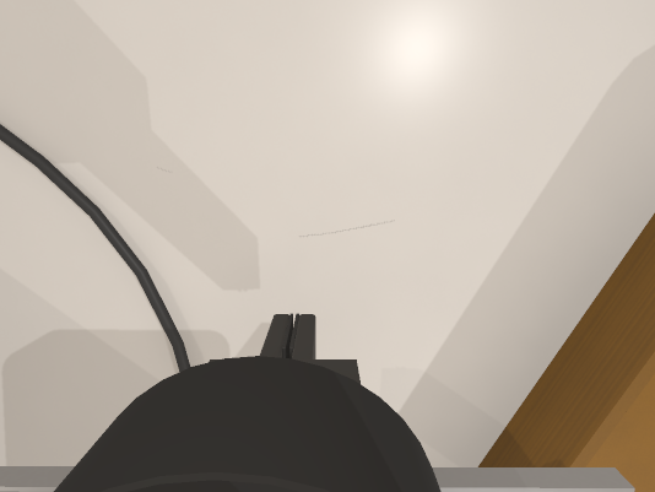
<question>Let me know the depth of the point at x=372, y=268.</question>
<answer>0.164m.</answer>
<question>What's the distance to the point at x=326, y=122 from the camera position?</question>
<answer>About 0.156m.</answer>
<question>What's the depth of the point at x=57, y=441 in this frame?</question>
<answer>Estimated at 0.168m.</answer>
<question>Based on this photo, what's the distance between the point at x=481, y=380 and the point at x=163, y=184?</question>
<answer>Best guess: 0.147m.</answer>
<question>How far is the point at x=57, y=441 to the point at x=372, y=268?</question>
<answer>My estimate is 0.146m.</answer>
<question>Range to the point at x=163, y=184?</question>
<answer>About 0.156m from the camera.</answer>
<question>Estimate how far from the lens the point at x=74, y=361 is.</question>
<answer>Around 0.164m.</answer>
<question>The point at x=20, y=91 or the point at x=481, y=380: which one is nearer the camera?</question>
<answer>The nearer one is the point at x=20, y=91.</answer>
